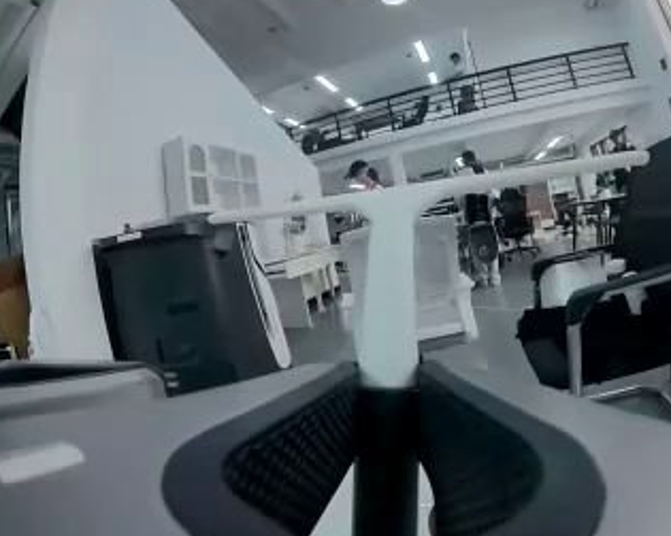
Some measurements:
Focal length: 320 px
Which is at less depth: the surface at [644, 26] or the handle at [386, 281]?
handle at [386, 281]
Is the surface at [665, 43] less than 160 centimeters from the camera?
No
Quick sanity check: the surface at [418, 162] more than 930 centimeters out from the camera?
No
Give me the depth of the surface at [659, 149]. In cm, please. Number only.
61.8
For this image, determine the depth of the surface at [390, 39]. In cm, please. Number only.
516.7
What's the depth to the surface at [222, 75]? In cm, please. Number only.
327.6
